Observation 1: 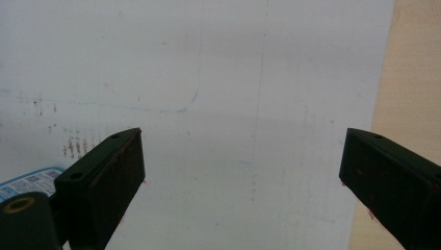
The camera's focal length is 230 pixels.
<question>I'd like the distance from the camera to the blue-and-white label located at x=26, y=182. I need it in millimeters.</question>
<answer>238 mm</answer>
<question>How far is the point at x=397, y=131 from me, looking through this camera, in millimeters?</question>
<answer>225 mm</answer>
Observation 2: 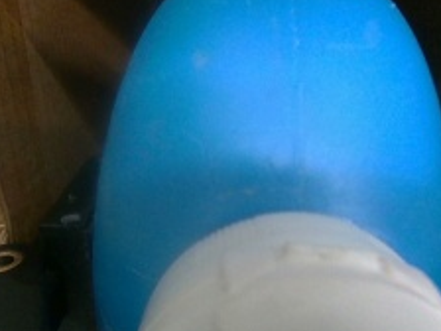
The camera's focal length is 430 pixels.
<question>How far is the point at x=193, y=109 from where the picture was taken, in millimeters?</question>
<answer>69 mm</answer>
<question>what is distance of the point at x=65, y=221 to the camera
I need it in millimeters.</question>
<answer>79 mm</answer>
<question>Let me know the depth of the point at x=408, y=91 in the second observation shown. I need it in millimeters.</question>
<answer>74 mm</answer>
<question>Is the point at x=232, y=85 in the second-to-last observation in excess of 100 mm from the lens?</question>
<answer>yes</answer>
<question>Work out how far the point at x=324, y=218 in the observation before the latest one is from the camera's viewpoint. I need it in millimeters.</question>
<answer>239 mm</answer>
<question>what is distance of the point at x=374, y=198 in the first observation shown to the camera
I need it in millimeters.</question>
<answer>77 mm</answer>
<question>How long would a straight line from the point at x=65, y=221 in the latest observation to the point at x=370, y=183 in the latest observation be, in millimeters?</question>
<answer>55 mm</answer>
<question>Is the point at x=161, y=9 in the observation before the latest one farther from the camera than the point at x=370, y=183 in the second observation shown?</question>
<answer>yes</answer>
